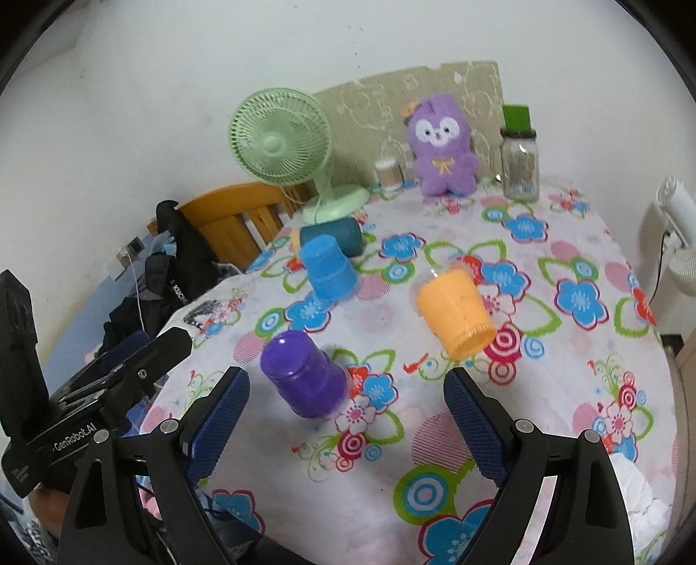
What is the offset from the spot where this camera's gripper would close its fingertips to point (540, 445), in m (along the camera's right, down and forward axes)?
(0.058, 0.008, -0.074)

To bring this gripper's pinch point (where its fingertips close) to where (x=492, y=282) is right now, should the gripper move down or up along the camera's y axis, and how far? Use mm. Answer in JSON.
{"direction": "up", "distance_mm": 56}

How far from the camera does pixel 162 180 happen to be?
2.869 ft

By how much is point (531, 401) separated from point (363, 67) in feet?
2.22

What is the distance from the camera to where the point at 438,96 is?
0.43m

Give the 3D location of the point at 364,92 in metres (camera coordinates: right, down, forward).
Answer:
(0.045, -0.475, 0.487)

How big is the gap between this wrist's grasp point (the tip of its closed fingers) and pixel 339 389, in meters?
0.13

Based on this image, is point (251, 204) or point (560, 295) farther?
point (251, 204)

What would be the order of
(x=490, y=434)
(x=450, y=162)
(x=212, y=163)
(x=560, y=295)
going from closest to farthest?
(x=490, y=434), (x=560, y=295), (x=450, y=162), (x=212, y=163)

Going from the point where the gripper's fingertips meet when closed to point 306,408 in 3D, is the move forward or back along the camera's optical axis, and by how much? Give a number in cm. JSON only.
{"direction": "forward", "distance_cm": 10.9}

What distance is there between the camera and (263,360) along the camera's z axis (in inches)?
9.11

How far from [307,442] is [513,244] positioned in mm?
386

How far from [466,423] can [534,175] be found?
1.600ft

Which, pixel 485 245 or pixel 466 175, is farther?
pixel 466 175

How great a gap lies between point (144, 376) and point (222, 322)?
0.36 m

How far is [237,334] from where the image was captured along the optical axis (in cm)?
40.4

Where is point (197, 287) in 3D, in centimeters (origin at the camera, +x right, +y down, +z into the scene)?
(-58.3, -3.8, 94.1)

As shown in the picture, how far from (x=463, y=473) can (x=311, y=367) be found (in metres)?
0.16

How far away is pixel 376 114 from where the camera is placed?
1.707 feet

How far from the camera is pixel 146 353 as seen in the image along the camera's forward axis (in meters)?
0.11

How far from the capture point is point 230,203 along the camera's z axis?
2.697ft

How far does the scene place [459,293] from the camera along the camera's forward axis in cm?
23.8

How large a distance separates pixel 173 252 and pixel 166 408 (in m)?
0.74

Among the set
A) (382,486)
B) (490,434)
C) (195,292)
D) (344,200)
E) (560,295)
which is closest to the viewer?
(490,434)

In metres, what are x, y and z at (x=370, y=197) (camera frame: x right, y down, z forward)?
(0.061, -0.243, 0.617)

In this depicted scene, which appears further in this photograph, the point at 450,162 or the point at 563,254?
the point at 450,162

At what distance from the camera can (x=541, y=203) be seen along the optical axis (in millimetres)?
394
